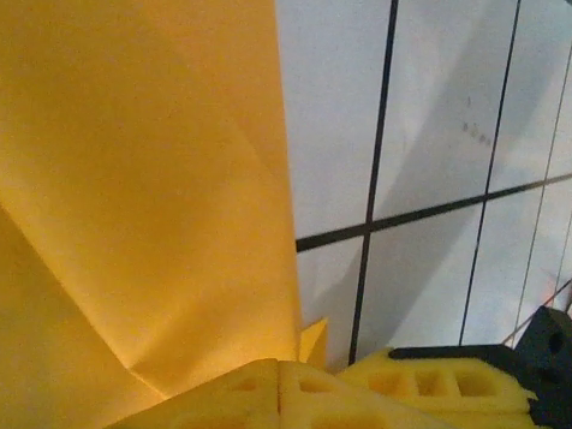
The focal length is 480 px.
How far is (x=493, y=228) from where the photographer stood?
0.240 meters

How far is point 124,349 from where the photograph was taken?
0.087 m

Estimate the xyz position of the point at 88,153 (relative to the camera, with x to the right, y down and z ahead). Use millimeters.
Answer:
(-31, -10, 74)

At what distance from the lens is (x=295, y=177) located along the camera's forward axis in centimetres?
11.7

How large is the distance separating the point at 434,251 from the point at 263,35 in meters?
0.123

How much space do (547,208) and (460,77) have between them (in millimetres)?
181

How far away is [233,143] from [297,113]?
22 mm

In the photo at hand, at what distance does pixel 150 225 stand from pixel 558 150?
0.297 m

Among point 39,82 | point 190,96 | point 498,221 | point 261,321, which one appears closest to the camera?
point 39,82

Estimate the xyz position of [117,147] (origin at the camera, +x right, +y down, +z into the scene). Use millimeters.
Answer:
(-28, -11, 78)

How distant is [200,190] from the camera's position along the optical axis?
0.092 meters

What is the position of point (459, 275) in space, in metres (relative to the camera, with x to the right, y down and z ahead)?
(0.078, 0.028, 0.218)

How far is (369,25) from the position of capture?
12.7 cm

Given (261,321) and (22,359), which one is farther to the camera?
(261,321)

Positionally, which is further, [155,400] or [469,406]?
[469,406]

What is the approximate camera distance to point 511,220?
0.857ft

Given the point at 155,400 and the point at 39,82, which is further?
the point at 155,400

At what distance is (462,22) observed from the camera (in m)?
0.167

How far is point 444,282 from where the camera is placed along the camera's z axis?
206 mm

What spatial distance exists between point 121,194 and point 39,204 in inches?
0.53

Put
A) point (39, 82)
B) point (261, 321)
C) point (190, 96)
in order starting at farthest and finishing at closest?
point (261, 321)
point (190, 96)
point (39, 82)

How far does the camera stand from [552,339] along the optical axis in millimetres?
155

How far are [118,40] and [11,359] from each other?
5.4 centimetres
